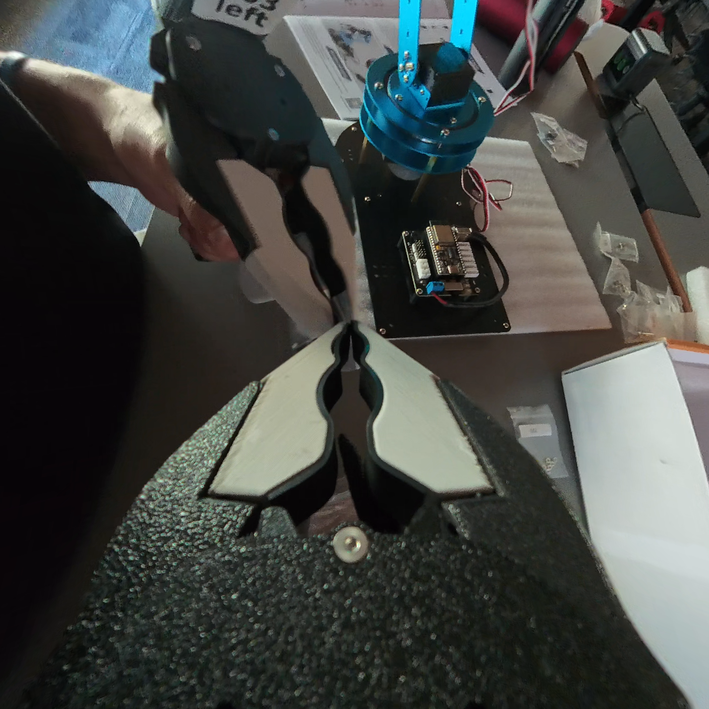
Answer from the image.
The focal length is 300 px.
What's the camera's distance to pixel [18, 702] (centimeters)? 14.8
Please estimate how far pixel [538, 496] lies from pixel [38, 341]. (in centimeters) 22.5
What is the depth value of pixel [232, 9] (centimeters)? 13.1
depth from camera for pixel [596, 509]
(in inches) 9.2
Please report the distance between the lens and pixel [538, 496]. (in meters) 0.063
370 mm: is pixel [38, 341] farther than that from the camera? No
